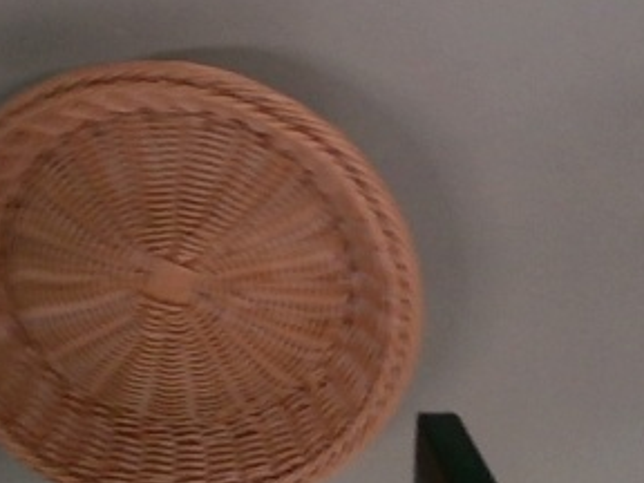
| viewer distance to the surface at 461,463 (centimetres) | 13.1 |
| camera depth of the surface at 5,372 (centimetres) | 55.0 |
| closest to lens, the surface at 363,117 or the surface at 430,457 | surface at 430,457 |
| dist the surface at 466,137 to the surface at 173,271 (centimetres) | 19.4 |
| the surface at 461,463 / the surface at 363,117 distance (centimetres) | 38.9 |
| distance from the surface at 61,233 to the surface at 430,457 (centimetres) | 42.9 |
| depth at the surface at 61,233 (centimetres) | 52.7 |
